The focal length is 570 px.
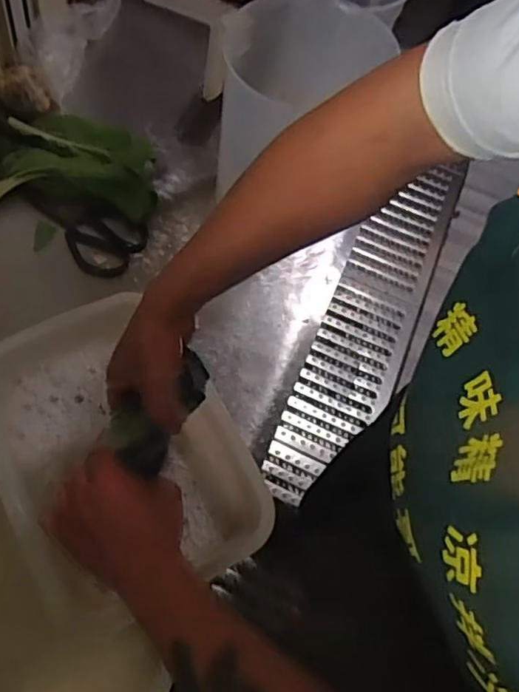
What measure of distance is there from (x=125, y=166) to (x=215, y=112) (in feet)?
0.706

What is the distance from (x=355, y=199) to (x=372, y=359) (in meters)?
1.257

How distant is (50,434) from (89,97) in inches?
22.89

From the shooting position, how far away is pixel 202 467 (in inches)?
25.70

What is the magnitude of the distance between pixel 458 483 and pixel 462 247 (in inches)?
71.13

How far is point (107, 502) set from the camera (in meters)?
0.472

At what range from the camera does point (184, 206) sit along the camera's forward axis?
845mm

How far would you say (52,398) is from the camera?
65.2 centimetres

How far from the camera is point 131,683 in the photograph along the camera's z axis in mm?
584

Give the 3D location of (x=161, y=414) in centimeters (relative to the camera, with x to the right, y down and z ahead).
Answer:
(-9.4, 6.4, 53.4)

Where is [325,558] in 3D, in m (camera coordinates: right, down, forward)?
(0.135, 0.463, 1.288)

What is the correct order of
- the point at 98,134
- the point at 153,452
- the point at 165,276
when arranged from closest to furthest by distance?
1. the point at 165,276
2. the point at 153,452
3. the point at 98,134

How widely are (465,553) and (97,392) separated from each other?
470 mm

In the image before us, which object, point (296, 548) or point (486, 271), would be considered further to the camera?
point (296, 548)

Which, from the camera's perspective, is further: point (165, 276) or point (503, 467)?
point (165, 276)

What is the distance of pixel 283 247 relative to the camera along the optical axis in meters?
0.491

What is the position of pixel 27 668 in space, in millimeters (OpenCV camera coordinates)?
(-238, 331, 556)

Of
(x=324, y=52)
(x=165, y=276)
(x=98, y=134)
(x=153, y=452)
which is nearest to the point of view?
(x=165, y=276)

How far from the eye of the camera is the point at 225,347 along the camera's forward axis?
0.763 metres

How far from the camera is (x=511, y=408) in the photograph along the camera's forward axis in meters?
0.336

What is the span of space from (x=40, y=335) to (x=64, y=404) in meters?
0.087

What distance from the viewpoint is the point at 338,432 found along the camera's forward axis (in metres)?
1.556

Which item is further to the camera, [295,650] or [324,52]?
[295,650]
